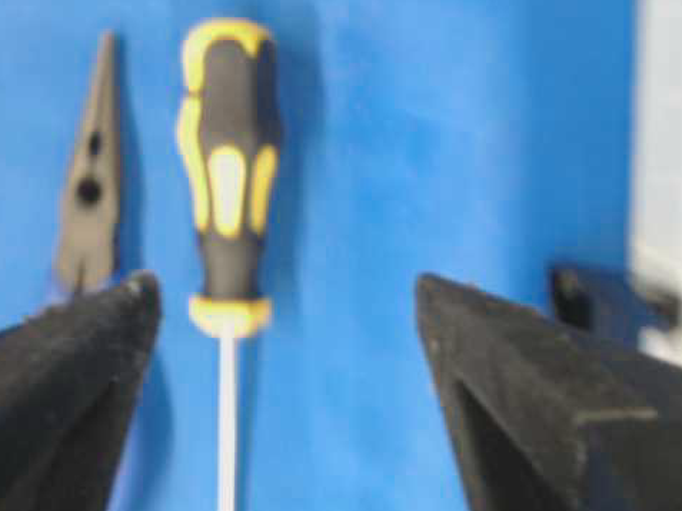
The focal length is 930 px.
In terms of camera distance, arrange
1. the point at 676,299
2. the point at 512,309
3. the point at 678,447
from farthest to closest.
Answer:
the point at 676,299 → the point at 512,309 → the point at 678,447

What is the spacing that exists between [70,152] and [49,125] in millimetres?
10

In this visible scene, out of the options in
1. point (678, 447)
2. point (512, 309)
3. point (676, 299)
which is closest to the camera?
point (678, 447)

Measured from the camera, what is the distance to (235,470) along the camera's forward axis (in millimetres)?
294

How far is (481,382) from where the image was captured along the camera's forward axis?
121 millimetres

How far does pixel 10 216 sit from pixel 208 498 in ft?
0.36

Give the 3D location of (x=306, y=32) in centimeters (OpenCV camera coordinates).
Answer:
(-1.0, -6.5, 27.2)

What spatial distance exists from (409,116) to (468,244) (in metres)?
0.04

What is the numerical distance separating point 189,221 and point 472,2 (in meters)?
0.10

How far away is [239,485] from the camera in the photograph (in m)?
0.29

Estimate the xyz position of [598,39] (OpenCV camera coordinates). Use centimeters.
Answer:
(7.4, -6.2, 27.0)

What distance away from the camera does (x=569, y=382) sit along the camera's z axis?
10.1 centimetres

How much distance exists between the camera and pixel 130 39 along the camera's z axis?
273 mm

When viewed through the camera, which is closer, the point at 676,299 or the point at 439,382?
the point at 439,382

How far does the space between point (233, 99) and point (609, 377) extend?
0.546 feet

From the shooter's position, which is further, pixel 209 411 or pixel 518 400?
pixel 209 411

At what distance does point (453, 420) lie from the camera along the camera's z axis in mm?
137

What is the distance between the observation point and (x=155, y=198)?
28.2 cm

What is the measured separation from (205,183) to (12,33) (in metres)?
0.08

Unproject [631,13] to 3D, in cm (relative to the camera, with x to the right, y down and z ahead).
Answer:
(8.2, -6.9, 26.9)

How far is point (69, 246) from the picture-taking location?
0.912ft

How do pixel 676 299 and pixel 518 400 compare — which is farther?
pixel 676 299

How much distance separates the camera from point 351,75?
0.27 meters
